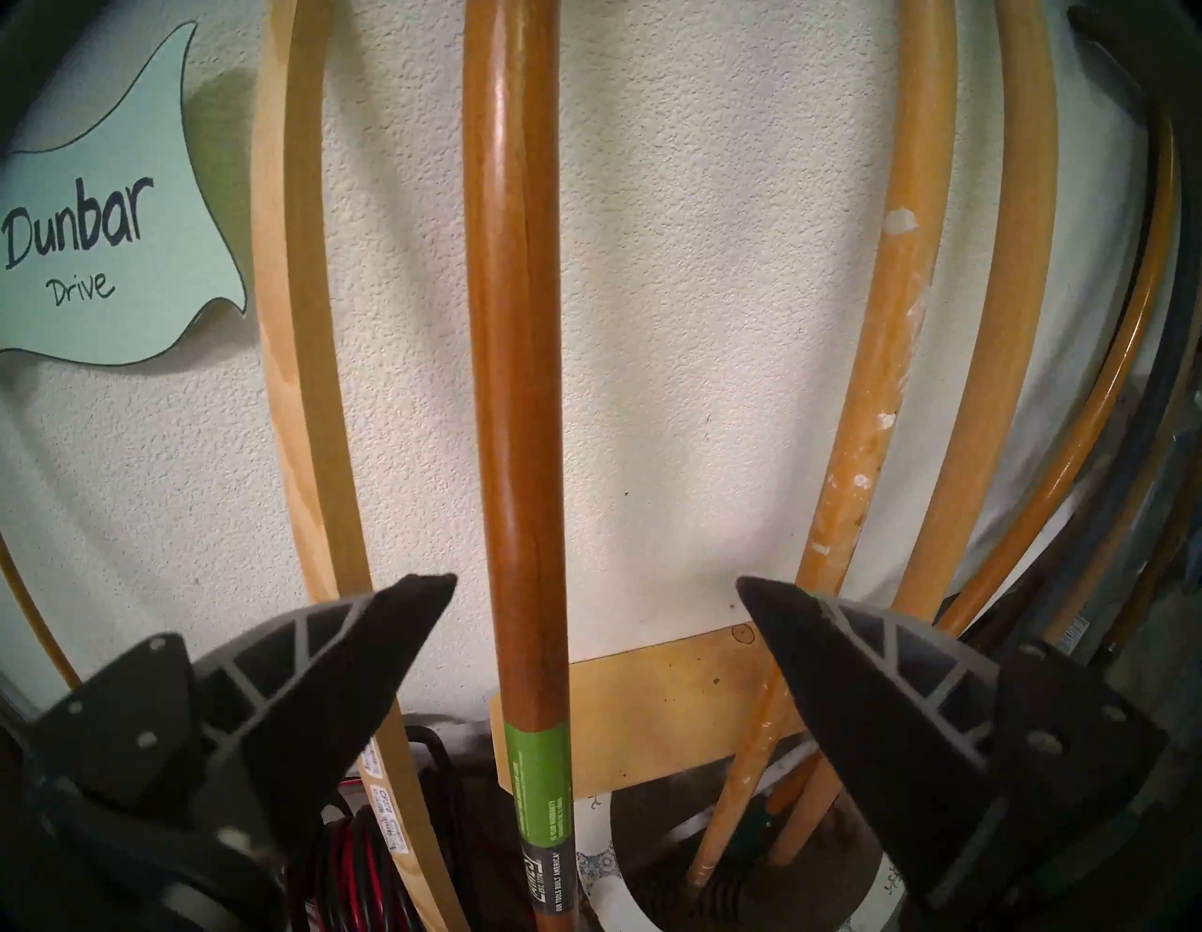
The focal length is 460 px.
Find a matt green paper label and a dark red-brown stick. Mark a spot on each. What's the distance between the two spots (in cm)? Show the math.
Matt green paper label: pixel (537, 762), depth: about 19.4 cm
Dark red-brown stick: pixel (520, 390), depth: about 14.7 cm
Offset across the image: about 15.8 cm
Depth offset = 19.4 - 14.7 = 4.7 cm
Distance = sqrt(offset across the image^2 + depth offset^2) = sqrt(15.8^2 + 4.7^2) = 16.5 cm
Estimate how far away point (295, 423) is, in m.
0.156
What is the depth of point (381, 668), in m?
0.087
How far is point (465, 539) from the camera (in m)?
0.350
